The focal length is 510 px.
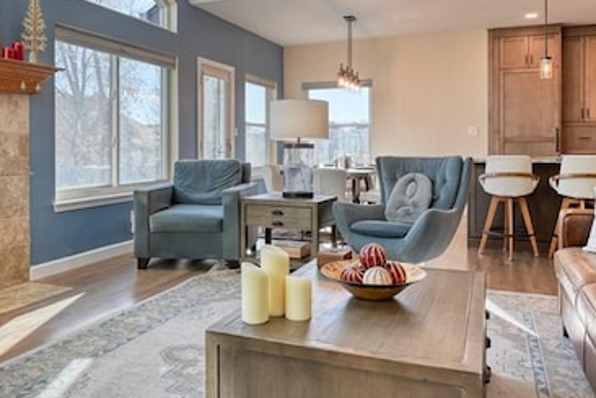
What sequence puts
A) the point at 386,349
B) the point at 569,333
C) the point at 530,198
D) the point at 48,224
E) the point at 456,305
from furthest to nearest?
1. the point at 530,198
2. the point at 48,224
3. the point at 569,333
4. the point at 456,305
5. the point at 386,349

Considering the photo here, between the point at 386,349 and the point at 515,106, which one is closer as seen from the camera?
the point at 386,349

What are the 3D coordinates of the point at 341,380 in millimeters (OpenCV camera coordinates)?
(114, 494, 1484)

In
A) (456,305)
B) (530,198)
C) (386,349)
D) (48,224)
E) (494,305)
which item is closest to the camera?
(386,349)

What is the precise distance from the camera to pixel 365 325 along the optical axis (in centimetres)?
167

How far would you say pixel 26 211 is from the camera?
12.3 ft

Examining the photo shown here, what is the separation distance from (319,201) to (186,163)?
1.48 m

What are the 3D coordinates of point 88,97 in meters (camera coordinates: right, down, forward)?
(-1.87, -0.91, 4.37)

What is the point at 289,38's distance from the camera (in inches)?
289

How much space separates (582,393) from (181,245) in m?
2.90

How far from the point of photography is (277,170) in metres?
5.90

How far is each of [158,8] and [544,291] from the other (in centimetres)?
444

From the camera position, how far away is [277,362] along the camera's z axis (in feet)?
5.05

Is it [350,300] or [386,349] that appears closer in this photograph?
[386,349]

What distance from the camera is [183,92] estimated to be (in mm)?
5545

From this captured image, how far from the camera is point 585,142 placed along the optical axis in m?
6.91

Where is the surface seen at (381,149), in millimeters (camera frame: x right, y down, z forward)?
(1228, -757, 7647)

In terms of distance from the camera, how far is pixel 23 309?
3.13 m

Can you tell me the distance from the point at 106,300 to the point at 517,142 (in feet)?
18.8

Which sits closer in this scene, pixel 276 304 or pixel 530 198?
pixel 276 304

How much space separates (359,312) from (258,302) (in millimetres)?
364

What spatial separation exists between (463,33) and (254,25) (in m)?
2.91

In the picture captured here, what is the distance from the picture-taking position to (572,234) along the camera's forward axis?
118 inches
